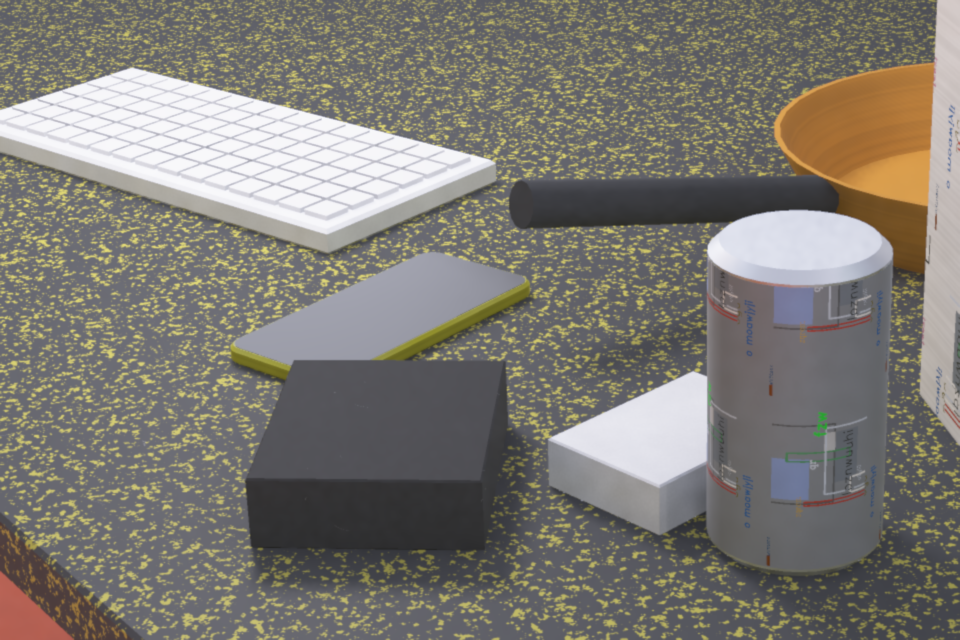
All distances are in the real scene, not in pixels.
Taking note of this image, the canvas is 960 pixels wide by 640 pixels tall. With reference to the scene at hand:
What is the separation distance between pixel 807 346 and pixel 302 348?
29.9 centimetres

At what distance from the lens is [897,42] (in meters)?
1.438

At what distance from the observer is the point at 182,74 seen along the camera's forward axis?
1.432 m

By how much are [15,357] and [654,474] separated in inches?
13.20

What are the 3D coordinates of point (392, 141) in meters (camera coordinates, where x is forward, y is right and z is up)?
(1.244, -0.049, 0.099)

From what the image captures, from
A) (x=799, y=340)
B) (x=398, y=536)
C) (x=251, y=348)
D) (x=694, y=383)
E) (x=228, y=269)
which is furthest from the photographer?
(x=228, y=269)

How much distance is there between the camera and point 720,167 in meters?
1.235

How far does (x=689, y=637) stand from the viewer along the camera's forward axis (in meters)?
0.790

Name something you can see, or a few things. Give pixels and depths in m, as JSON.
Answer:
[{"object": "keyboard", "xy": [239, 158], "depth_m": 1.227}, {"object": "box", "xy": [380, 456], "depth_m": 0.862}]

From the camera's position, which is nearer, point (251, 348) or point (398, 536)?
point (398, 536)

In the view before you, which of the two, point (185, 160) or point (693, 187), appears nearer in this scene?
point (693, 187)

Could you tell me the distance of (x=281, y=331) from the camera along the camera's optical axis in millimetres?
1030

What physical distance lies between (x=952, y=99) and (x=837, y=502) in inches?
7.06

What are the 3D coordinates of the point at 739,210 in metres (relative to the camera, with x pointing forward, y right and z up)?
(1.056, 0.122, 0.052)

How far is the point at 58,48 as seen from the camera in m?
1.497

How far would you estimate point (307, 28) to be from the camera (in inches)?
59.79

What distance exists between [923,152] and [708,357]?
0.455m

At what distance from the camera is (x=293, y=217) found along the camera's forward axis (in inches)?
45.23
